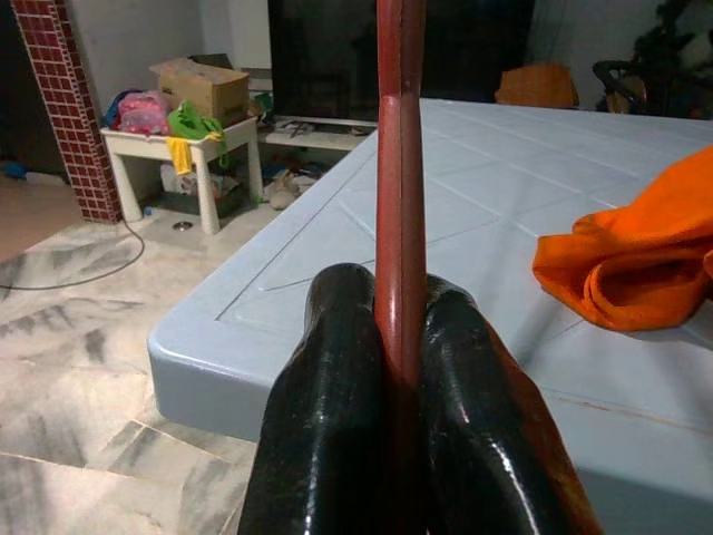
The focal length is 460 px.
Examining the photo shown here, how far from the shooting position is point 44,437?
1.017 m

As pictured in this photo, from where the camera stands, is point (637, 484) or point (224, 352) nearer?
point (637, 484)

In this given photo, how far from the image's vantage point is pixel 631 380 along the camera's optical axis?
0.665 ft

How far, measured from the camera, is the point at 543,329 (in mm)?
232

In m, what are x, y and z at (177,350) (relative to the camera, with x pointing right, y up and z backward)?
(-0.084, -0.039, -0.205)

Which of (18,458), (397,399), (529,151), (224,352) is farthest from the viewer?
(18,458)

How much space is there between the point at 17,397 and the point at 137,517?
0.511 m

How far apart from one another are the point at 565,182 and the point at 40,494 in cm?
111.1

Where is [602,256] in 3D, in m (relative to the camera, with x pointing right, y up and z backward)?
(0.127, 0.004, -0.235)

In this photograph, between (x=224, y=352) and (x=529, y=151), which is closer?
(x=224, y=352)

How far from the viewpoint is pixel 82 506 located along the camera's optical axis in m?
0.887

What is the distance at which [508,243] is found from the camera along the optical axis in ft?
1.053

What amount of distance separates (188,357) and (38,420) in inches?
44.86

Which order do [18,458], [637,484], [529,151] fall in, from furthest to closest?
[18,458]
[529,151]
[637,484]

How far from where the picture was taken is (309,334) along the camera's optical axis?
2.80 inches

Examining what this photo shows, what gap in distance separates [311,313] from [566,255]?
20.5cm

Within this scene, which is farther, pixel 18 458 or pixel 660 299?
pixel 18 458

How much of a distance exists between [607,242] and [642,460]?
11.0 centimetres

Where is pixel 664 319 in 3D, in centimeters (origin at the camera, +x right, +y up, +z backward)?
(15.7, -2.8, -23.0)

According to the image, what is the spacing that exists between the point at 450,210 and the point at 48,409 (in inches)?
45.80

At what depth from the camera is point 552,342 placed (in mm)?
223

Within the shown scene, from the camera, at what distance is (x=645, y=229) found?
9.39 inches

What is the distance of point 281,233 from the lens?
31.7 centimetres
